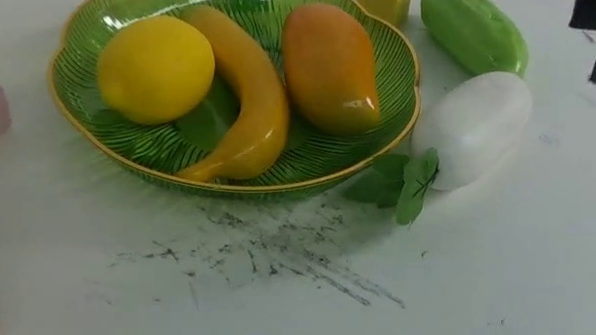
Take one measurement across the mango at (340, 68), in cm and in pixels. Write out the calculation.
True size ≈ 6.0 cm
Edges: (284, 73), (375, 65)
Apparent size = √((375 - 284)² + (73 - 65)²) = 91 px
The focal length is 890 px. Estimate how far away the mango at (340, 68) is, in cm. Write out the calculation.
Distance from the camera = focal length × true size / apparent size = 890 × 6.0 / 91 = 58.7 cm
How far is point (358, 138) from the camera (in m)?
0.594
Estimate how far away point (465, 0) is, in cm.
66.8
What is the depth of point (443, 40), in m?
0.684
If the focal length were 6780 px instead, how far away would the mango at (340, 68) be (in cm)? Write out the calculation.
Distance from the camera = focal length × true size / apparent size = 6780 × 6.0 / 91 = 447.0 cm
